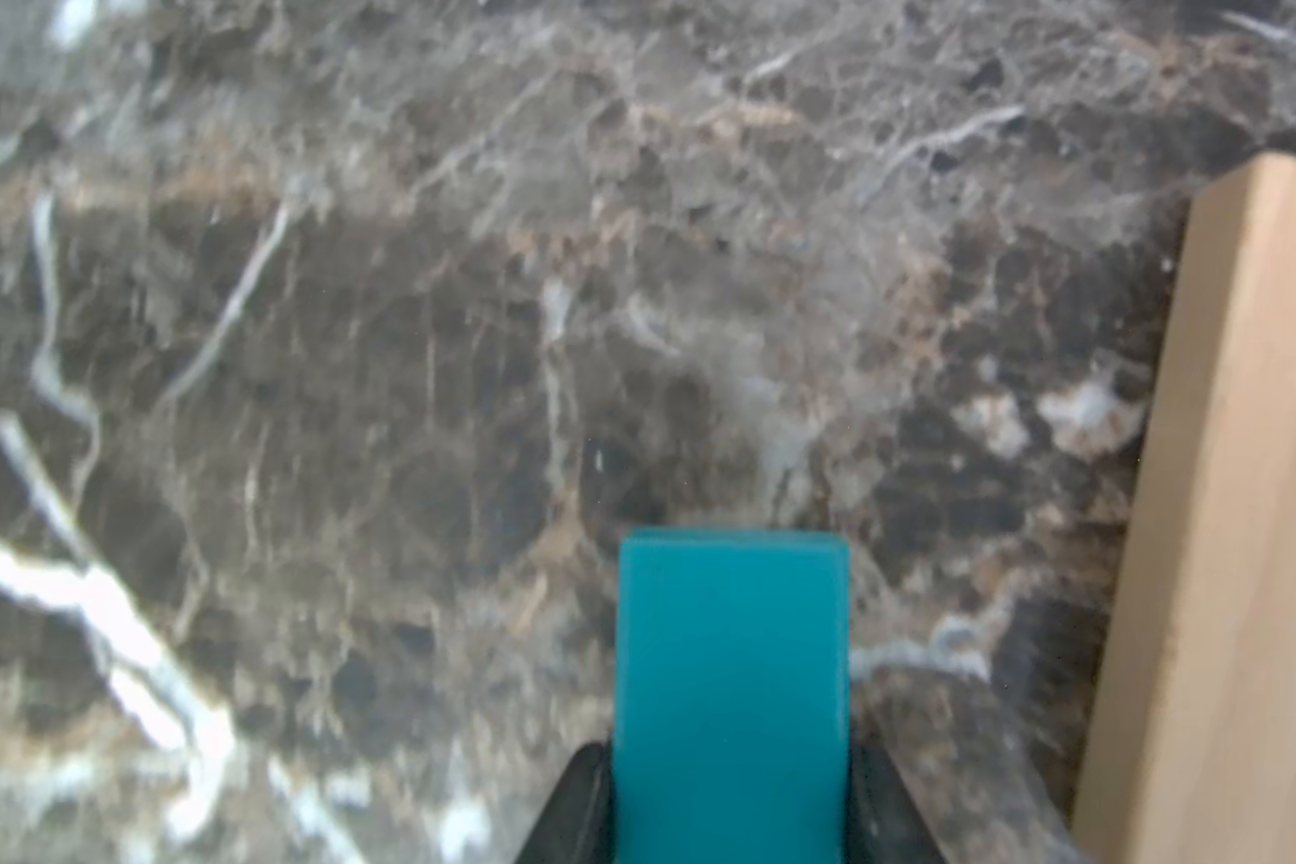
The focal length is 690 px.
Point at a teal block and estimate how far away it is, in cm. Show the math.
Position in the image: (734, 604)
Opposite edges: (612, 753), (847, 753)
Size in pixels = 847 - 612 = 235 px
Actual size ≈ 2.8 cm
Distance = focal length * actual size / size in pixels = 690 * 2.8 / 235 = 8.2 cm
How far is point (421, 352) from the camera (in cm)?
10.9
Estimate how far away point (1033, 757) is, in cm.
9.8
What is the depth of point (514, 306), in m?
0.109
